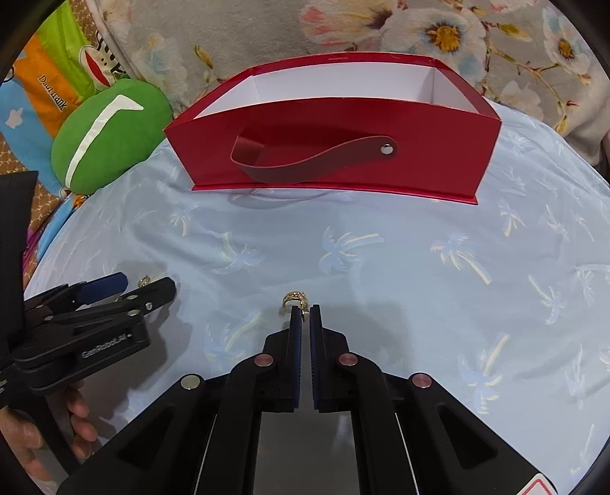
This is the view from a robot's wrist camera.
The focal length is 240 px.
Please determine whether the surface at x=248, y=197 is closer to the camera than the surface at x=417, y=386. Answer in JSON. -> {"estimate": false}
Is it the surface at x=173, y=117 or the surface at x=105, y=215 that's closer to the camera? Answer in JSON. -> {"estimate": "surface at x=105, y=215"}
Give an estimate of the distance between the surface at x=173, y=117 and the surface at x=248, y=197. In cm, please. Answer in JSON. -> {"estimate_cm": 49.8}
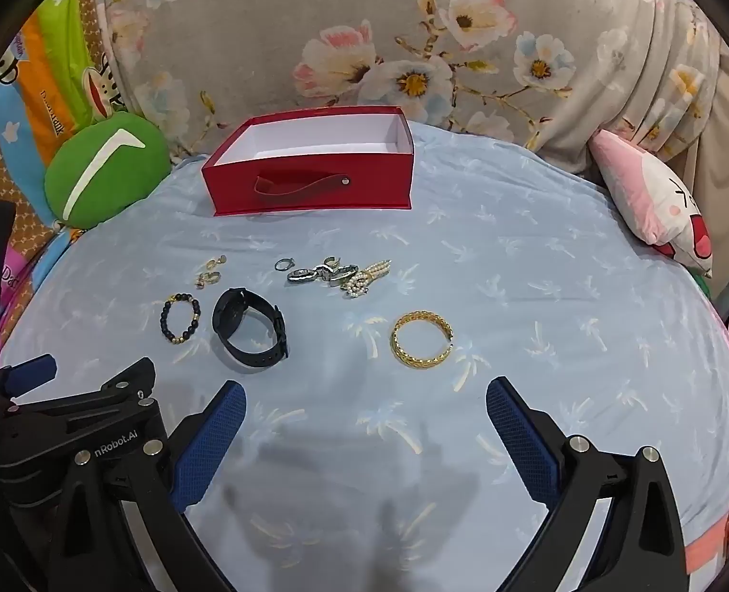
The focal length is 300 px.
Please determine whether the surface at x=431, y=540 is closer to the camera than the surface at x=588, y=293. Answer in JSON. -> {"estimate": true}
Is it the surface at x=193, y=226 or the surface at x=432, y=386 that's closer to the camera? Answer in JSON. -> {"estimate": "surface at x=432, y=386"}
Give an estimate of the distance between the surface at x=430, y=419 and the surface at x=432, y=386. In cm, please. Answer in JSON. -> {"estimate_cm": 3.1}
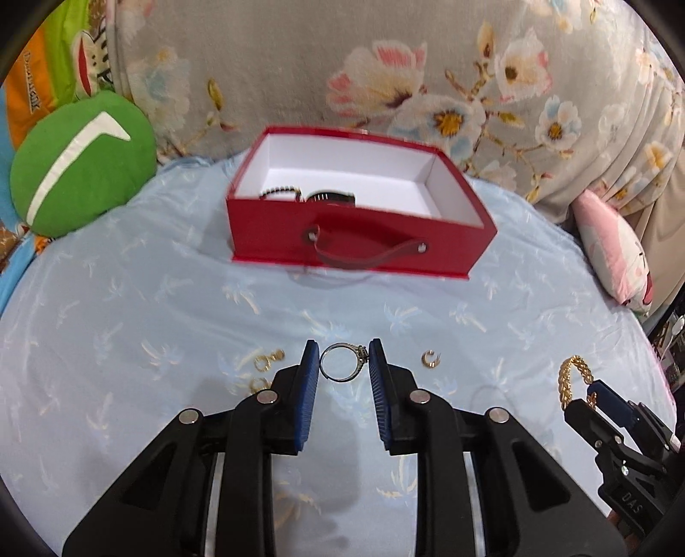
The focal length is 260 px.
Please determine whether the surface at x=413, y=495 is closer to the camera than the surface at x=283, y=382. Answer in JSON. -> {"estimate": false}
Is it the surface at x=507, y=256 or the surface at x=289, y=282 that's closer to the camera? Answer in JSON. -> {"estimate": "surface at x=289, y=282"}
Give an estimate of the distance between the surface at x=393, y=483 and the surface at x=289, y=282. In cm, please. Answer in JSON. -> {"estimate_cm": 23.2}
